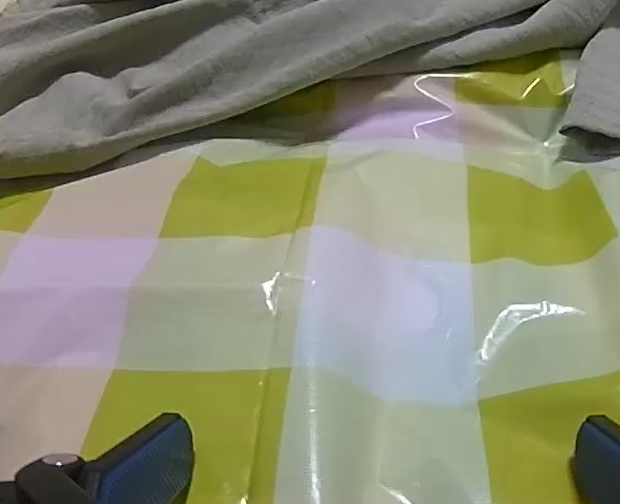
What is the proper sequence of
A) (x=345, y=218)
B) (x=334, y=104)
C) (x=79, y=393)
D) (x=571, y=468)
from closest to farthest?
(x=571, y=468) → (x=79, y=393) → (x=345, y=218) → (x=334, y=104)

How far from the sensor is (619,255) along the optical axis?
0.20 meters

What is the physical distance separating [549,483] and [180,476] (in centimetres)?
8.9

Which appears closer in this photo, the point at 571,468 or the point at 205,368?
the point at 571,468

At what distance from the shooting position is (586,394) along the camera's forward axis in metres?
0.16

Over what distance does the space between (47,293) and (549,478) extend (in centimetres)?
16.5

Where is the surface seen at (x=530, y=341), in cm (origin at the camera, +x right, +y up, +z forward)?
(6.5, -2.7, 18.1)

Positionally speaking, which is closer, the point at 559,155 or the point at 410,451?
the point at 410,451

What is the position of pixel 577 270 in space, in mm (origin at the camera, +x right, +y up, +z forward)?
(88, -6, 200)

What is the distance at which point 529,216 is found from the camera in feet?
0.75

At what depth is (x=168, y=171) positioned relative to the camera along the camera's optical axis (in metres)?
0.26

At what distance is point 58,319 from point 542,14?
25.8cm

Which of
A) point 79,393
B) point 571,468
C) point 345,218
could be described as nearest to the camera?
point 571,468

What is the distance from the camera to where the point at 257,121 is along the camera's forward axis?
289mm

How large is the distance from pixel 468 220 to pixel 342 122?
3.43 inches

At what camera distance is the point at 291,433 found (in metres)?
0.16

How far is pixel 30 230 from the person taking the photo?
22.9 centimetres

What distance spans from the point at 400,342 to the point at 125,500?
10.6 centimetres

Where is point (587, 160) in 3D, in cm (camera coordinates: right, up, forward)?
(11.4, 3.9, 24.8)

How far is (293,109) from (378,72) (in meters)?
0.04

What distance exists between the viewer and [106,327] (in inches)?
7.60

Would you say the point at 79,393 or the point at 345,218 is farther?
the point at 345,218

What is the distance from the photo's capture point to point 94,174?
0.28 meters
